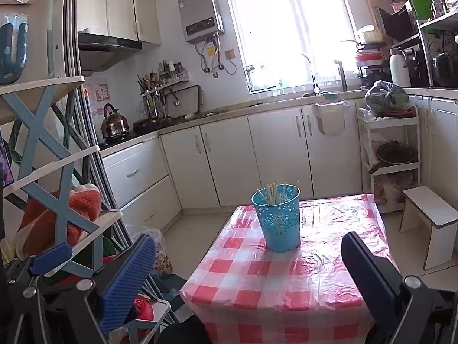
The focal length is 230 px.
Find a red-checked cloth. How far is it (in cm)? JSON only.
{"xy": [256, 298], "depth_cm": 45.9}
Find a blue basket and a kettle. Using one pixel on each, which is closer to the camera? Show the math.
Blue basket: at (278, 221), depth ~ 57.0 cm
Kettle: at (115, 127), depth ~ 155.8 cm
Depths: 57.0 < 155.8
Closer to the camera: blue basket
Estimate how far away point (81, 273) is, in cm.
33.1
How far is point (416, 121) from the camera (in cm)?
104.9
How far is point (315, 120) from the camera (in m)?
1.444
